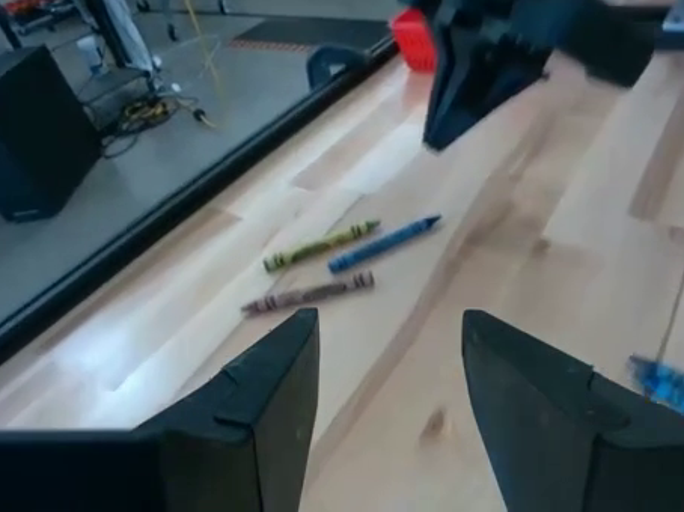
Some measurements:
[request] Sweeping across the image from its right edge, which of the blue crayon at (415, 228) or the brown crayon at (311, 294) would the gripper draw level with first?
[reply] the blue crayon
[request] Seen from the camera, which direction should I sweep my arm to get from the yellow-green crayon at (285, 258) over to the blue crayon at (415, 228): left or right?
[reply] right
